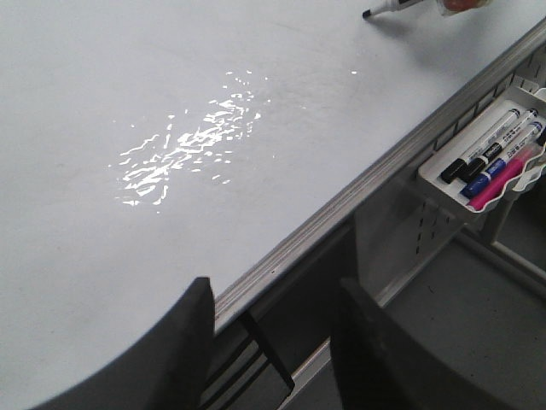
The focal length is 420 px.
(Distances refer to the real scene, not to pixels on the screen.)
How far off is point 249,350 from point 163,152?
0.828 feet

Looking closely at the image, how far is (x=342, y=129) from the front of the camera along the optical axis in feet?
1.084

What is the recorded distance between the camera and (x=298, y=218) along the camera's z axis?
12.55 inches

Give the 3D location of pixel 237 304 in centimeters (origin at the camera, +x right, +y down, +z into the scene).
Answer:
(-2.5, 8.2, 29.8)

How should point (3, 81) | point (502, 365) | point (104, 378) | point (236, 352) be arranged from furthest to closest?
point (502, 365) → point (236, 352) → point (3, 81) → point (104, 378)

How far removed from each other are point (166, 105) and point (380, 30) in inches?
7.17

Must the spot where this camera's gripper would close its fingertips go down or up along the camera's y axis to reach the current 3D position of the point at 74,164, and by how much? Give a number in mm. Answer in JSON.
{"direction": "up", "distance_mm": 47}

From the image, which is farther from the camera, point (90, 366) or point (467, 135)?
point (467, 135)

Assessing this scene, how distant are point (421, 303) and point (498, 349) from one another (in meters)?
0.194

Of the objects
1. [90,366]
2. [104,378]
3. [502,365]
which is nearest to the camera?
[104,378]

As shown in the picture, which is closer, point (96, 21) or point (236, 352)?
point (96, 21)

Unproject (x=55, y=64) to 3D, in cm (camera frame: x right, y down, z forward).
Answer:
(-13.0, -7.4, 25.4)

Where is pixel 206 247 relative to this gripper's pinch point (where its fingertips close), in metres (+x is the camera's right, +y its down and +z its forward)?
(-0.046, 0.008, 0.176)

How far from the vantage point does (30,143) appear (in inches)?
9.80

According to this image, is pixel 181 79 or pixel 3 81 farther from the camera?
pixel 181 79

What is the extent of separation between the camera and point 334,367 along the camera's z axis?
0.108m

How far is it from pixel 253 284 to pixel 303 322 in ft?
0.855

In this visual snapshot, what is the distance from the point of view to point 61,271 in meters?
0.256

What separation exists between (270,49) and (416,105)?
0.451 feet

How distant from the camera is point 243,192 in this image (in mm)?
301

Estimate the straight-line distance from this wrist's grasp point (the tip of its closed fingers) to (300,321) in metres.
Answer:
0.438

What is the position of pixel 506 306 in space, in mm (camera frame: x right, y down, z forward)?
(582, 295, 1063)

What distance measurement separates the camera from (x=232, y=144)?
11.71 inches

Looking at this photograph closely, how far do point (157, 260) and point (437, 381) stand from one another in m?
0.233

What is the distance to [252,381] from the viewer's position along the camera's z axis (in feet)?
1.575

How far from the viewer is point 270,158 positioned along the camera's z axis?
1.013ft

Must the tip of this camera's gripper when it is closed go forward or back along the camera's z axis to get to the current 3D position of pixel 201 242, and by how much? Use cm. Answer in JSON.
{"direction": "forward", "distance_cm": 17.4}
